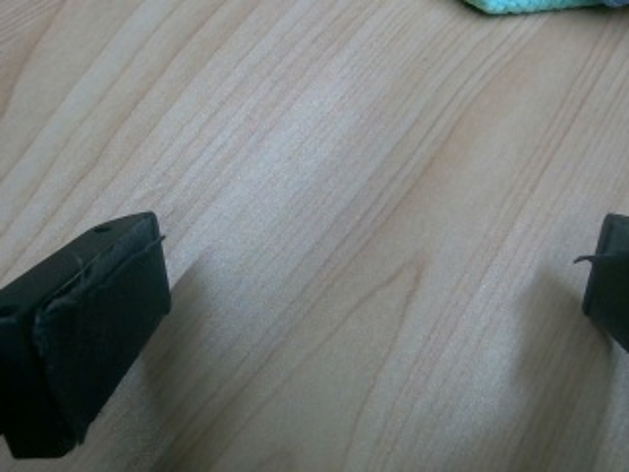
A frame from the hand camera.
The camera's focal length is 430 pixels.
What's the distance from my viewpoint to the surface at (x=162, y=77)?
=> Approximately 4.9 in.
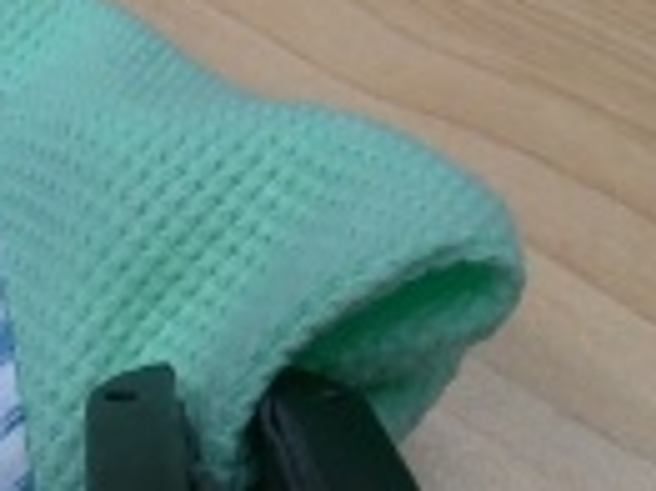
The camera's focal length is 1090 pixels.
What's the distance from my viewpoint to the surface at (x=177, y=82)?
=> Approximately 5.7 in.
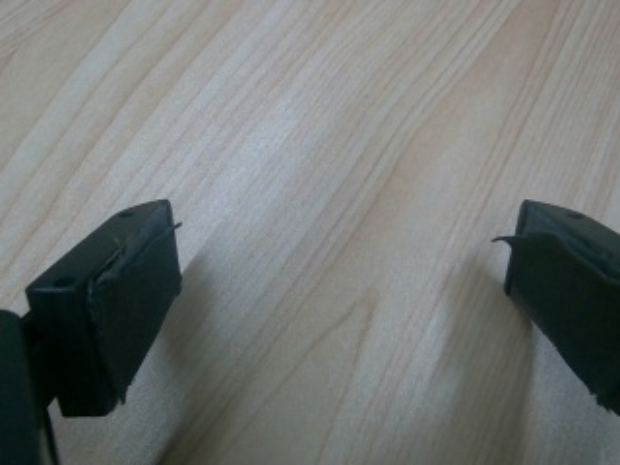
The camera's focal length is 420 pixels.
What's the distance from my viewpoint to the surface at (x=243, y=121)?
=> Approximately 4.8 in.
